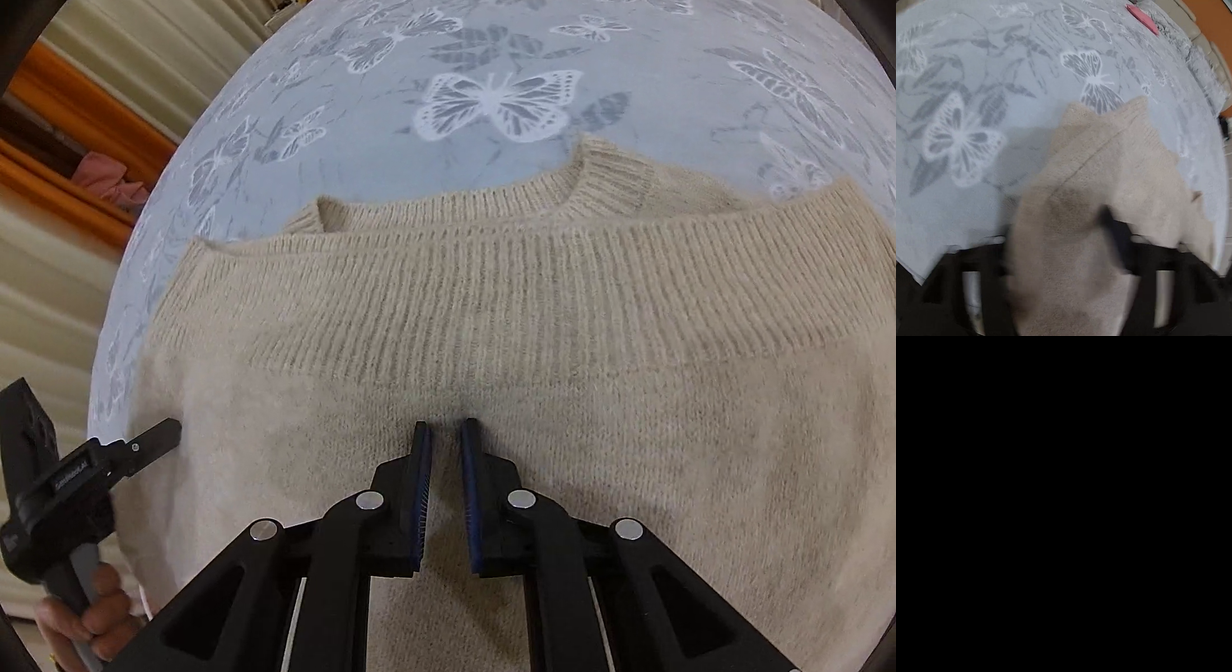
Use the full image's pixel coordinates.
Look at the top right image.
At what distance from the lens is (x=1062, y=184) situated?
5.12 inches

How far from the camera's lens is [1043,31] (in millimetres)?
159

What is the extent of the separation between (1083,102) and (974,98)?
0.369ft

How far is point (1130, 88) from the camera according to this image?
21.7 cm

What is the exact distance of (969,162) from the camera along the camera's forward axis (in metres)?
0.105

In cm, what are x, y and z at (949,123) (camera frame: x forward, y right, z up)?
(10.0, -9.3, 3.6)

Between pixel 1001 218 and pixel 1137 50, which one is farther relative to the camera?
pixel 1137 50

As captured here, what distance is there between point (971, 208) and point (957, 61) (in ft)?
0.466

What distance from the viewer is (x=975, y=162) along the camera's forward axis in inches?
4.22

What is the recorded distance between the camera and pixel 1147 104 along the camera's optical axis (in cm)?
23.1

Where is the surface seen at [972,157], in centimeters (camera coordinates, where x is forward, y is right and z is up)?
(10.7, -6.9, 0.8)

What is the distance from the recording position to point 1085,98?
0.542 ft

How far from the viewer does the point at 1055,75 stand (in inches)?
6.03

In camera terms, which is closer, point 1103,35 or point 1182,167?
point 1103,35

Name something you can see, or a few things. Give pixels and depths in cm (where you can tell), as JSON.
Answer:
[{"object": "sweater", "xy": [1107, 168]}, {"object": "grey bedspread", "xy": [964, 139], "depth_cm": 10.5}]

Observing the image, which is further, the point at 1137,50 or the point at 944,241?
the point at 1137,50

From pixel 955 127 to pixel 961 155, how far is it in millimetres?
24

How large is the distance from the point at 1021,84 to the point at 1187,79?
936 millimetres
